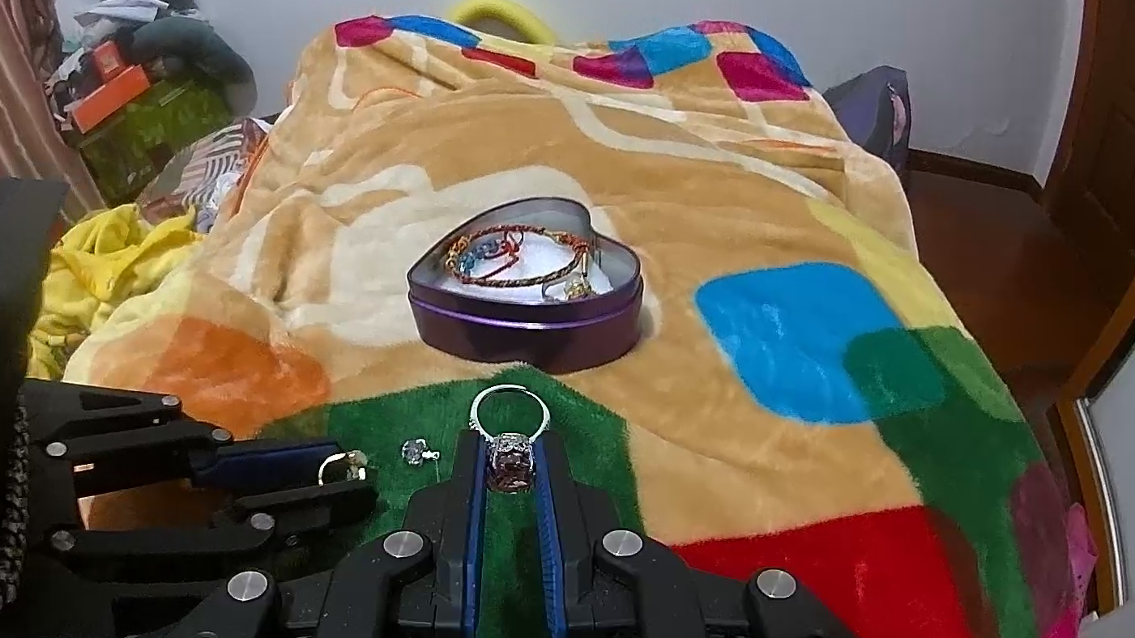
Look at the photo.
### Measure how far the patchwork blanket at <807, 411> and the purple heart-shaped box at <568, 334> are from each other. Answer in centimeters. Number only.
10

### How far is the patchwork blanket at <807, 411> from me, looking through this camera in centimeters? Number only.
16

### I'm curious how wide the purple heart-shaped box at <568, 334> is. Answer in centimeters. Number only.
10

